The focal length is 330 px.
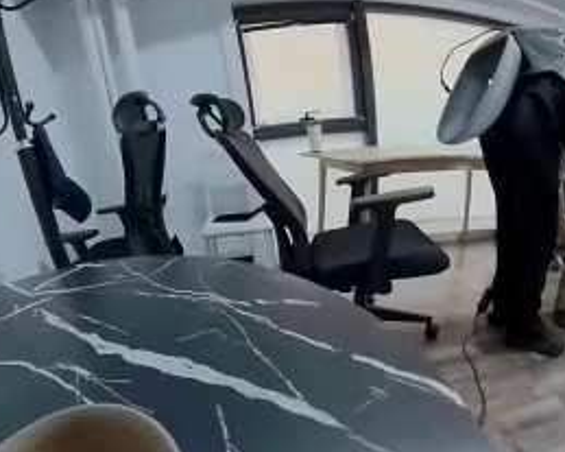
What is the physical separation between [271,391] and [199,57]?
218.4 cm

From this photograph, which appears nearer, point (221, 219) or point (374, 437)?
point (374, 437)

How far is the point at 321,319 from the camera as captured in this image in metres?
0.29

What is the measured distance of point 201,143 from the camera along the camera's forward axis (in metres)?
2.10

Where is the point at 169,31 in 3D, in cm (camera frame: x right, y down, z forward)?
(-61.5, -122.9, 190.8)

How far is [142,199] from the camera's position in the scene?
131.6 cm

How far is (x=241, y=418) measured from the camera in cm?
17.7

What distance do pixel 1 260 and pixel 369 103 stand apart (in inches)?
100.31

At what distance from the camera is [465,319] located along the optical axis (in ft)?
5.38

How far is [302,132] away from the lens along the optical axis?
2.52 meters

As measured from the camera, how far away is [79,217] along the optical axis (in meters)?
0.84

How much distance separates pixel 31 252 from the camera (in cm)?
112.1

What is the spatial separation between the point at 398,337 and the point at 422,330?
1.47 metres

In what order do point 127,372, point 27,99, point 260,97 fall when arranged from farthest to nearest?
point 260,97 → point 27,99 → point 127,372

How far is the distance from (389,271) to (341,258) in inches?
6.79

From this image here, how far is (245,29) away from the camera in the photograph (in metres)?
2.24

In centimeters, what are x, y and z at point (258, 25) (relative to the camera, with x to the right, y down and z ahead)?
(-9.9, -137.0, 221.5)

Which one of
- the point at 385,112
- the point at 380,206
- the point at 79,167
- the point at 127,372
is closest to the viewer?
the point at 127,372

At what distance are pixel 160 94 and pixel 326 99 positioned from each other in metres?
1.20

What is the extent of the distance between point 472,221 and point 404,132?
3.058ft

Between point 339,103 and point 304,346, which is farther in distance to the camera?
point 339,103

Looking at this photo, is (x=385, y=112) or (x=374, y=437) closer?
(x=374, y=437)

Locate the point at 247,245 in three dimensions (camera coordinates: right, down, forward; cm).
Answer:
(-24.4, 13.5, 237.2)
